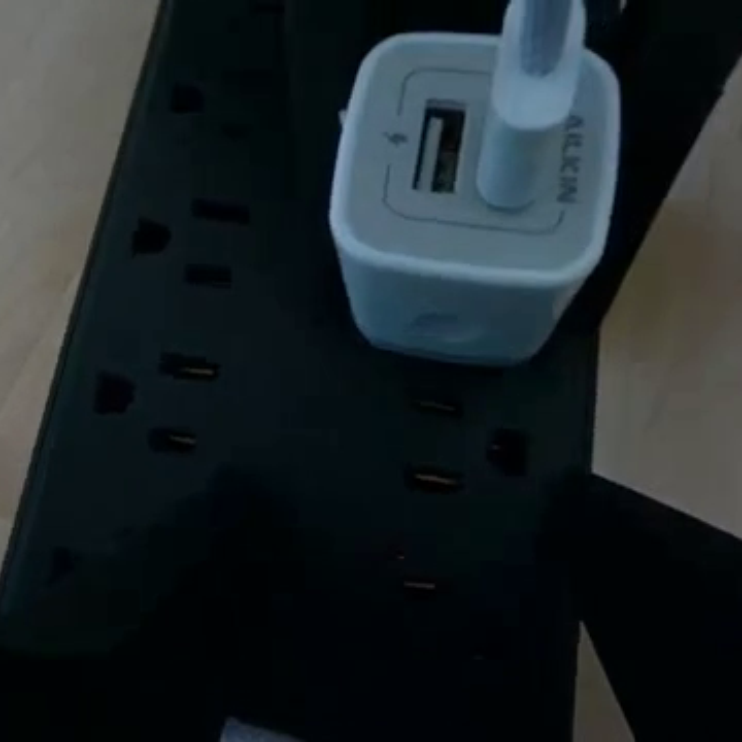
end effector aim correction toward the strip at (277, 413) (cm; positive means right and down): -2.0, -1.4
